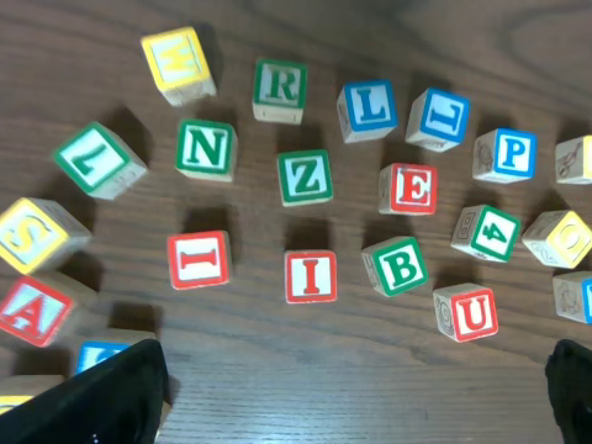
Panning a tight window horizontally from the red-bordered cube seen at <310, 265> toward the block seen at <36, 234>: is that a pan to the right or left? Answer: Left
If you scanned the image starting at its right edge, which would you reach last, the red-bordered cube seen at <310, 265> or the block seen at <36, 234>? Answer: The block
